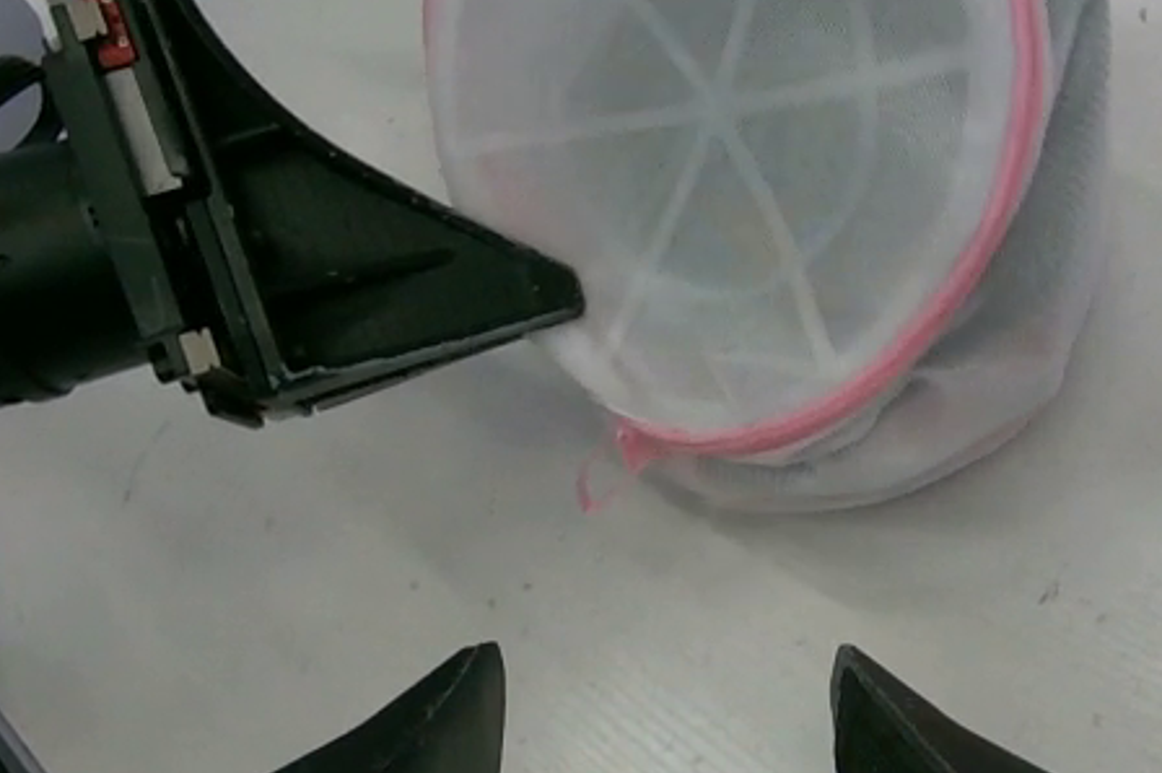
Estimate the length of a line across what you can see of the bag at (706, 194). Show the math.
Real span ≈ 16.0 cm
Edge pixels: (452, 194), (1101, 194)
Span in pixels = 1101 − 452 = 649 px
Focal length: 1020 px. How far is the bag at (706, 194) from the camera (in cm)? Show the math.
Depth = focal length × real span ÷ span in pixels = 1020 × 16.0 ÷ 649 = 25.1 cm
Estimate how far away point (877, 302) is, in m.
0.232
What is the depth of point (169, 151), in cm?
22.0
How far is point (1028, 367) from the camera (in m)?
0.247
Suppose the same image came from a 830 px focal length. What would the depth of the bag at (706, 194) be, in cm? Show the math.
Depth = focal length × real span ÷ span in pixels = 830 × 16.0 ÷ 649 = 20.5 cm
